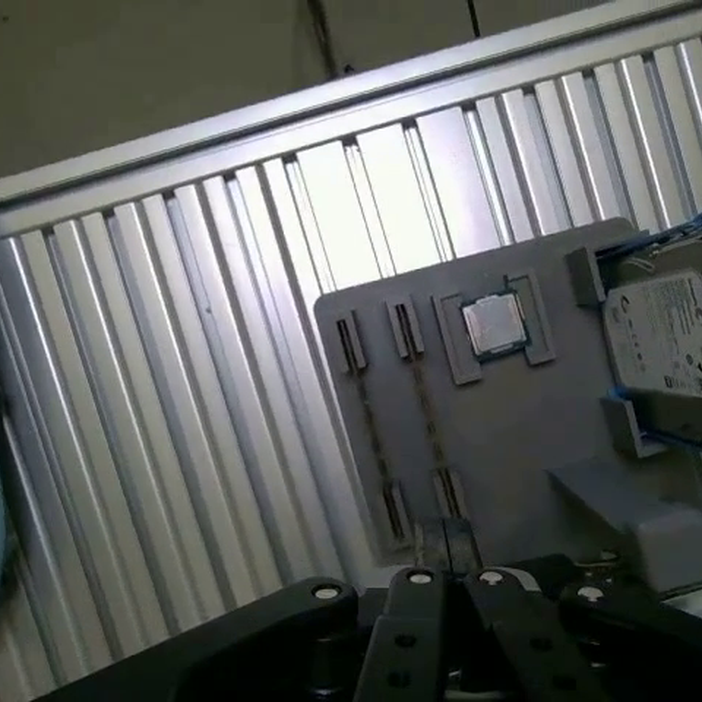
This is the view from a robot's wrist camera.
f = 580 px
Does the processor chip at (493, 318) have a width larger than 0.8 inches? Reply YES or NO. YES
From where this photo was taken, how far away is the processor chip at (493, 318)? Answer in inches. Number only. 13.7
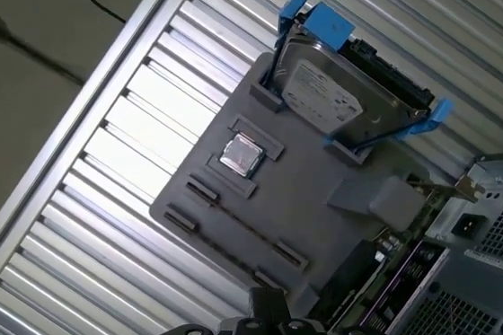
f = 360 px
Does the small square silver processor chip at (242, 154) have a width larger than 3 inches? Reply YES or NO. NO
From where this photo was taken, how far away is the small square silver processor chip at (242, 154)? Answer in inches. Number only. 13.7
